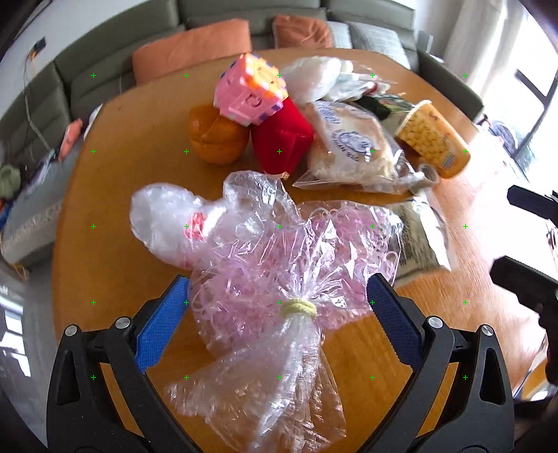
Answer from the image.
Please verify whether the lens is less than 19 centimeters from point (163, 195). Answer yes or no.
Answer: yes
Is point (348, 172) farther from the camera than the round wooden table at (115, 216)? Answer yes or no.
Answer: no
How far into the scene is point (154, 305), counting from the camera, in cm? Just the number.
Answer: 7.8
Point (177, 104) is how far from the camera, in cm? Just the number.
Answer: 25.9
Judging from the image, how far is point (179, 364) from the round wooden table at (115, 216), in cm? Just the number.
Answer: 15.1
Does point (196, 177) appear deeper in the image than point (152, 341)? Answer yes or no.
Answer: yes
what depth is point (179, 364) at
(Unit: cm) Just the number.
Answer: 11.4
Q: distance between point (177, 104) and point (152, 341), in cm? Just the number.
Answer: 31.2
